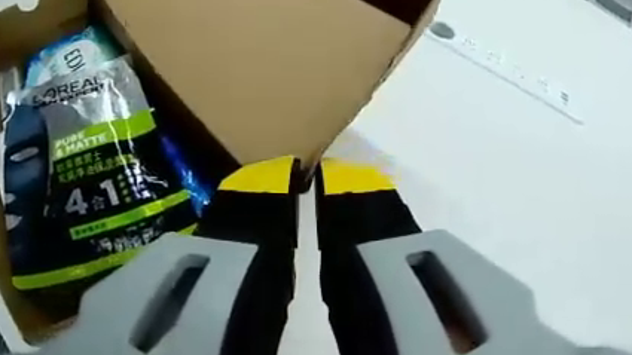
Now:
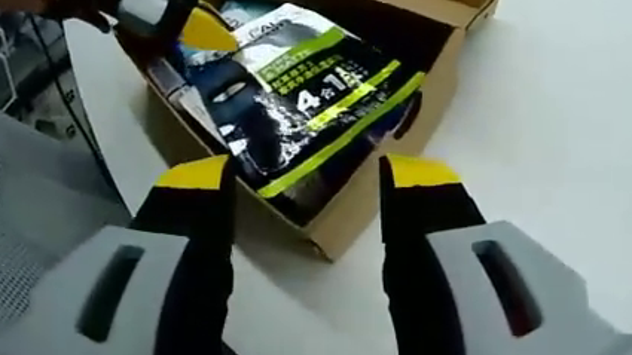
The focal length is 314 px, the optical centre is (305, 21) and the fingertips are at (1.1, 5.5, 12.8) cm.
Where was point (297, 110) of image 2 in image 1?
[64, 211]
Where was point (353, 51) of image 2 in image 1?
[153, 154]
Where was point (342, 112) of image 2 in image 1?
[103, 233]
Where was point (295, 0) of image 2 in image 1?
[131, 56]
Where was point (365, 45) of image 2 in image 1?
[168, 152]
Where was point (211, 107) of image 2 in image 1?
[7, 165]
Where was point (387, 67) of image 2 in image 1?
[172, 196]
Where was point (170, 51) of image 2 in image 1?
[25, 65]
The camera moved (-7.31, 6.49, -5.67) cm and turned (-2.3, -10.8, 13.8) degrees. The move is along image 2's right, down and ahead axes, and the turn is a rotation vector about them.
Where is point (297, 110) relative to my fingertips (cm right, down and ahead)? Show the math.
Match in image 1: (64, 211)
Lens distortion: too large to triangulate
Estimated depth ≈ 18.6 cm
Right of the camera ≈ -0.4 cm
Down from the camera ≈ 5.5 cm
Offset = (right, down, depth) - fingertips = (-0.4, 5.5, 18.6) - (1.1, 5.5, 12.8) = (-1.5, 0.0, 5.8) cm
Between the fingers? no
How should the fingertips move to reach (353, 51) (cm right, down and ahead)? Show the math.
Match in image 1: (153, 154)
Lens distortion: too large to triangulate
Estimated depth ≈ 22.0 cm
Right of the camera = (x - centre x) · depth / focal length = (353 - 305) · 22.0 / 314 = 3.4 cm
Down from the camera = (y - centre y) · depth / focal length = (51 - 21) · 22.0 / 314 = 2.1 cm
Offset = (right, down, depth) - fingertips = (3.4, 2.1, 22.0) - (1.1, 5.5, 12.8) = (2.3, -3.4, 9.2) cm
Between the fingers? no
